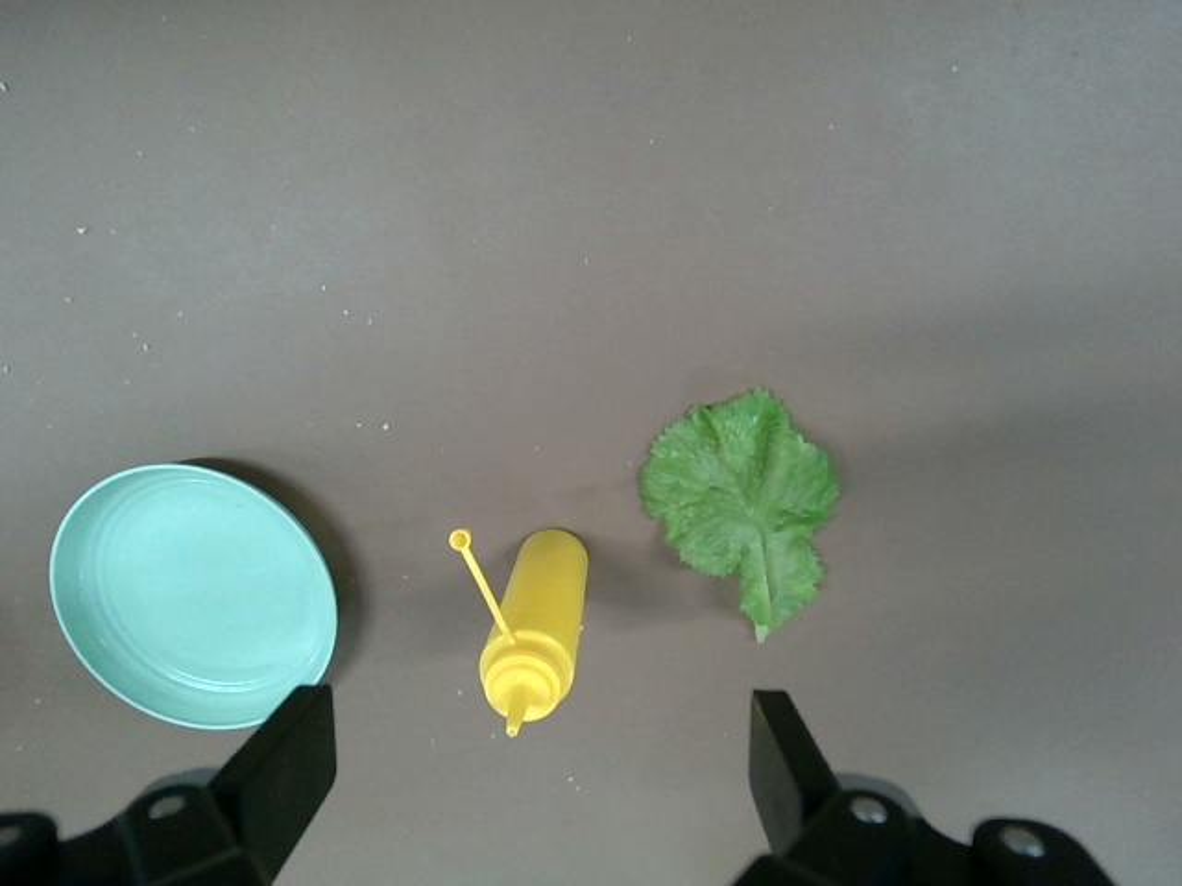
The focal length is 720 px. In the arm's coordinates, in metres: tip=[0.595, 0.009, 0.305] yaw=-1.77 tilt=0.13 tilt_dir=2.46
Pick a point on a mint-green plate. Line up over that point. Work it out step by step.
Mint-green plate: at (194, 600)
Where the gripper would land: (602, 429)
Gap right in the image: about -0.291 m
Gap up in the image: about -0.125 m
Image right, in the arm's axes = (cos(yaw), sin(yaw)) = (cos(-1.77), sin(-1.77)) = (-0.198, -0.980)
Image up, in the arm's axes = (-sin(yaw), cos(yaw)) = (0.980, -0.198)
Move = gap right * image right + gap up * image up = -0.291 * (-0.198, -0.980) + (-0.125) * (0.980, -0.198) = (-0.065, 0.310) m
New position = tip + move = (0.595, 0.009) + (-0.065, 0.310) = (0.530, 0.319) m
Length of the move = sqrt((-0.065)^2 + 0.310^2) = 0.317 m
Lined up already (within 0.02 m)? 0.317 >= 0.02, so no
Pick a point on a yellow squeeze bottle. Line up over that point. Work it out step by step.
Yellow squeeze bottle: at (527, 659)
Where the gripper would land: (602, 429)
Gap right in the image: about -0.031 m
Gap up in the image: about -0.081 m
Image right, in the arm's axes = (cos(yaw), sin(yaw)) = (cos(-1.77), sin(-1.77)) = (-0.198, -0.980)
Image up, in the arm's axes = (-sin(yaw), cos(yaw)) = (0.980, -0.198)
Move = gap right * image right + gap up * image up = -0.031 * (-0.198, -0.980) + (-0.081) * (0.980, -0.198) = (-0.073, 0.046) m
New position = tip + move = (0.595, 0.009) + (-0.073, 0.046) = (0.522, 0.055) m
Length of the move = sqrt((-0.073)^2 + 0.046^2) = 0.086 m
Lined up already (within 0.02 m)? 0.086 >= 0.02, so no
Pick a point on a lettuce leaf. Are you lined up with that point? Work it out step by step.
Lettuce leaf: at (741, 490)
Where the gripper would land: (602, 429)
Gap right in the image: about 0.089 m
Gap up in the image: about -0.037 m
Image right, in the arm's axes = (cos(yaw), sin(yaw)) = (cos(-1.77), sin(-1.77)) = (-0.198, -0.980)
Image up, in the arm's axes = (-sin(yaw), cos(yaw)) = (0.980, -0.198)
Move = gap right * image right + gap up * image up = 0.089 * (-0.198, -0.980) + (-0.037) * (0.980, -0.198) = (-0.054, -0.080) m
New position = tip + move = (0.595, 0.009) + (-0.054, -0.080) = (0.541, -0.071) m
Length of the move = sqrt((-0.054)^2 + (-0.080)^2) = 0.097 m
Lined up (within 0.02 m)? 0.097 >= 0.02, so no
